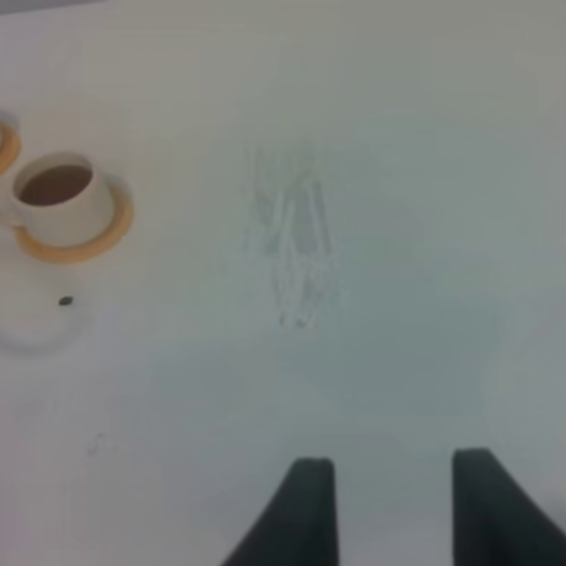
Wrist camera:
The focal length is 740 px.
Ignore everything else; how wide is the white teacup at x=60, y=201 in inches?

Maybe 2.2 inches.

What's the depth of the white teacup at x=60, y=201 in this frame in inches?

It's 18.9 inches away.

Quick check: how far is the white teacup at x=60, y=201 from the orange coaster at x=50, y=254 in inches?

About 1.4 inches apart.

